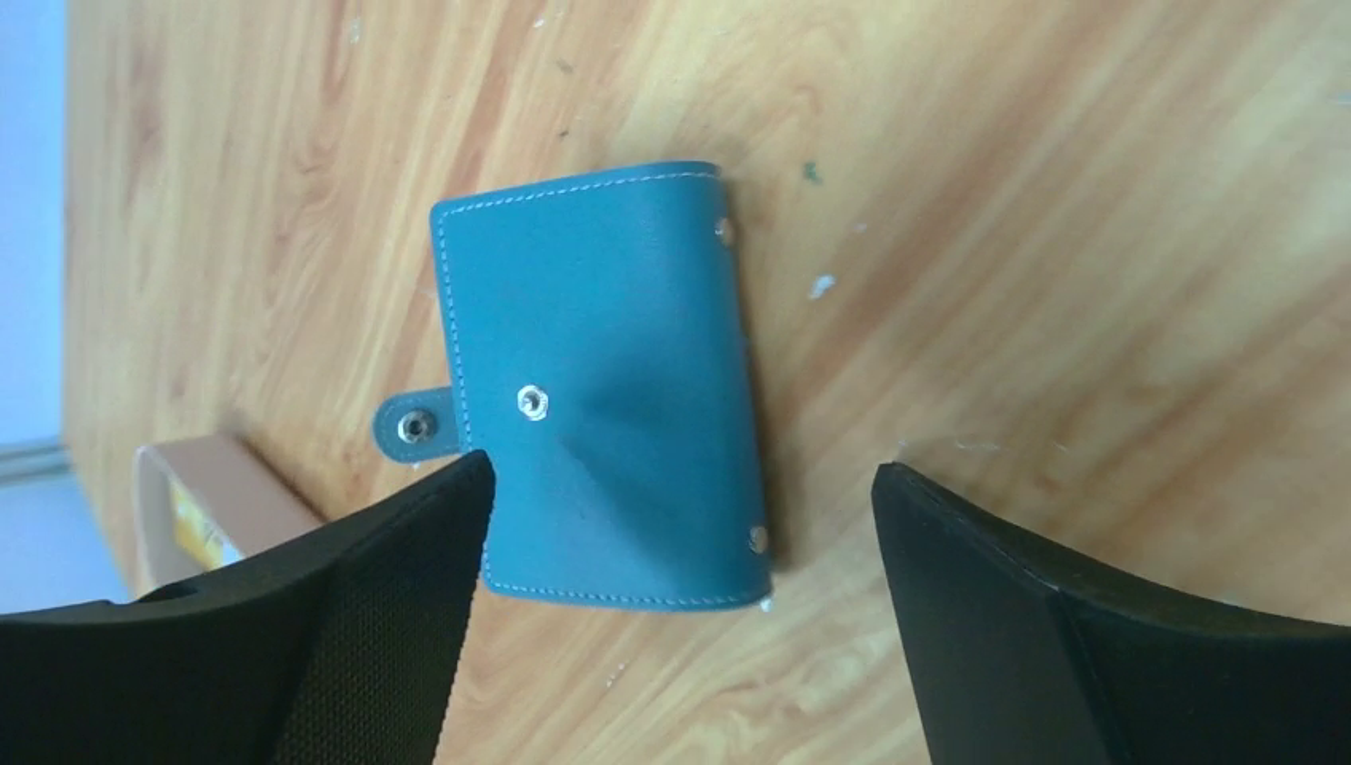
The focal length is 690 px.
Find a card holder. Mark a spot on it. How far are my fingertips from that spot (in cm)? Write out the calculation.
Where the fingertips would meet: pixel (684, 475), depth ≈ 14.9 cm
Card holder: pixel (598, 394), depth ≈ 16.2 cm
Forward = object depth − fingertip depth = 16.2 − 14.9 = 1.3 cm
Right of the fingertips ≈ -2.0 cm
Down from the fingertips ≈ -1.7 cm
Distance = √(forward² + right² + down²) = √(1.3² + (-2.0)² + (-1.7)²) = 2.9 cm
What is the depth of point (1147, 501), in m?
0.126
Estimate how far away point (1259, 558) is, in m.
0.117
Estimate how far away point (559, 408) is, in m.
0.167
